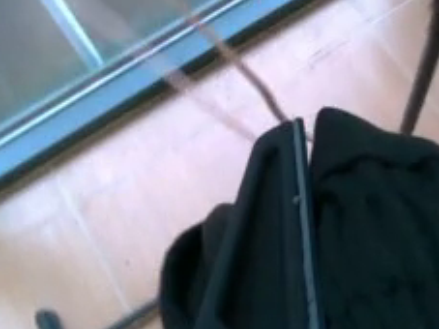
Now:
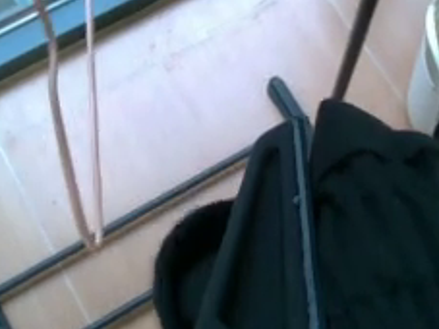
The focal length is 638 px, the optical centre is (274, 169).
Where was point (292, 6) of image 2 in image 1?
[348, 56]
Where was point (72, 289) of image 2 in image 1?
out of view
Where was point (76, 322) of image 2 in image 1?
out of view
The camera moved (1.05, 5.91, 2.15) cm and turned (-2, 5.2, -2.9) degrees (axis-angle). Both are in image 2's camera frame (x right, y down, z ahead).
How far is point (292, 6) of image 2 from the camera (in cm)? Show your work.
In image 1: (348, 56)
Lens distortion: small
Corrected for the turn = (348, 56) rotated by (2, -5.2, 2.9) degrees = (296, 36)
Parallax in y = 36 - 6 = 30 px
Pixels from centre = 36 - 169 = -133 px
Depth = (focal length * move down - pixels from centre * move ahead) / parallax = (638 * 5.91 - (-133) * 2.15) / 30 = (3770.58 - (-285.95)) / 30 = 4056.53 / 30 = 135.2 cm
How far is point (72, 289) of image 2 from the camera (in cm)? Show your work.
In image 1: out of view, so can't triangulate
Depth by eye ≈ 122.4 cm
